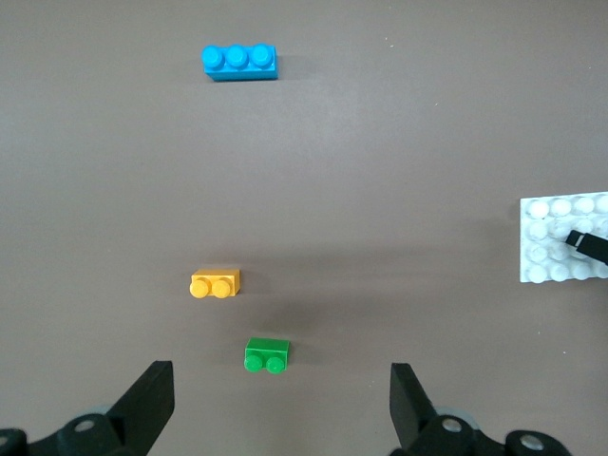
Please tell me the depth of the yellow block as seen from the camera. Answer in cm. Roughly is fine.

53

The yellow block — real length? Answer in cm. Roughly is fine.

7

